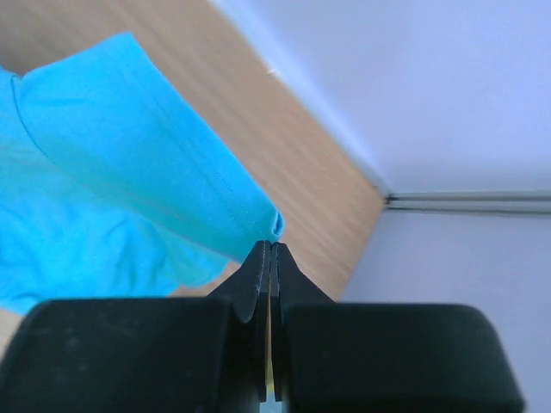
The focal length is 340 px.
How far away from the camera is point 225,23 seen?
1.506 ft

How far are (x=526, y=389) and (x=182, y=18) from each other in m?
0.611

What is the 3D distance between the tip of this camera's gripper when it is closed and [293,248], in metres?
0.390

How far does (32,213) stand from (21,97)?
0.361ft

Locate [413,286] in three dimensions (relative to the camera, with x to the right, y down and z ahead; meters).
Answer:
(0.229, 0.134, 0.563)

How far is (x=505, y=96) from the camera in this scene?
1.297 feet

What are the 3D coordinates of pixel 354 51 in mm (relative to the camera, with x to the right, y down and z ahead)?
(104, -208, 450)

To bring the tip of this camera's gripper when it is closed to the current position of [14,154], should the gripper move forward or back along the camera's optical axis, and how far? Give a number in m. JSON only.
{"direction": "forward", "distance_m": 0.140}

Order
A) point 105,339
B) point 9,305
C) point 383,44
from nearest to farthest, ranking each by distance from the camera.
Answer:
point 105,339 → point 9,305 → point 383,44

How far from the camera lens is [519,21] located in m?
0.324

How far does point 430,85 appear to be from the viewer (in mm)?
436

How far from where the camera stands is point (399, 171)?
62.9cm

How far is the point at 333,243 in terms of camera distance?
23.01 inches

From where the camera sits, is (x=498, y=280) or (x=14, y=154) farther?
(x=498, y=280)

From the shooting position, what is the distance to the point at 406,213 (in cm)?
66.6

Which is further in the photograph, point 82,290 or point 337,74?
point 337,74

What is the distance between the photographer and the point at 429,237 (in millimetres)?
598

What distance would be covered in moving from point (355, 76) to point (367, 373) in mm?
511

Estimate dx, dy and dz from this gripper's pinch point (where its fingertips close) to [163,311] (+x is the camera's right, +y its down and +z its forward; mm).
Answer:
(-9, -7, -115)

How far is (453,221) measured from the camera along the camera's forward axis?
1.916ft

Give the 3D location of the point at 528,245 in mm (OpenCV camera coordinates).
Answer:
(360, 56, 477)

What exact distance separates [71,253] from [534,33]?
1.657 feet

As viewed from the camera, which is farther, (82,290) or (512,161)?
(512,161)

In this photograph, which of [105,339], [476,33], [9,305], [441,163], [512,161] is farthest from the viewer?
[441,163]

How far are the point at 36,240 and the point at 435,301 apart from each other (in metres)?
0.532

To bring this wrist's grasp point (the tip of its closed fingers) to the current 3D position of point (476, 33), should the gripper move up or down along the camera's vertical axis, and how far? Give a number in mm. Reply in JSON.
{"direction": "up", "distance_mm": 200}

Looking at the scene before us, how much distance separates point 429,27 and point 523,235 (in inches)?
12.99
